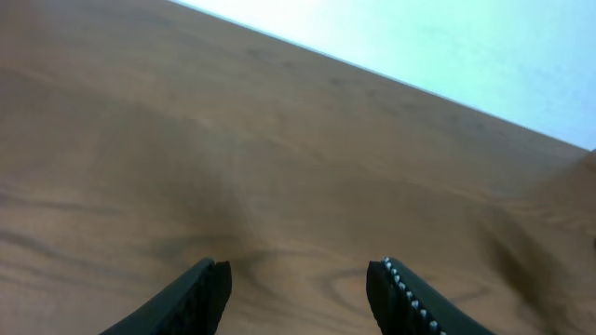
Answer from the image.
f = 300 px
<question>Give the horizontal offset in the image from the fingertips to the wooden side board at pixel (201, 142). Measure in centimetres.</question>
<answer>Left by 15.5 centimeters</answer>
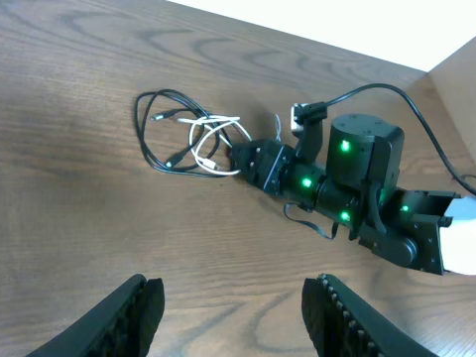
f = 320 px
<question>Give the horizontal offset in the image from the fingertips to the wooden side board at pixel (50, 216). Measure in centimetres.</question>
<answer>Left by 20.2 centimeters</answer>
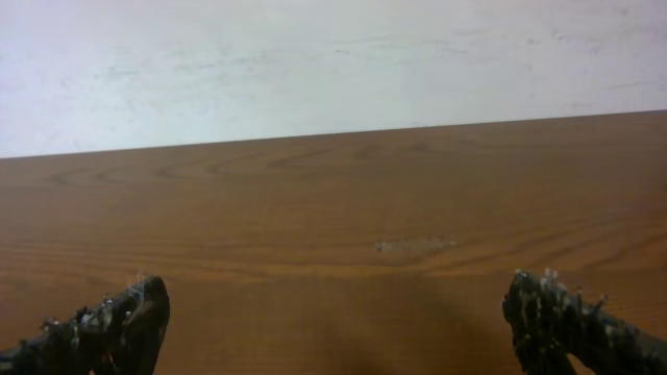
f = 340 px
<question>Give the horizontal offset in the image from the fingertips to the wooden side board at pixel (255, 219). Measure in centimetres.</question>
<answer>Left by 9.4 centimeters</answer>
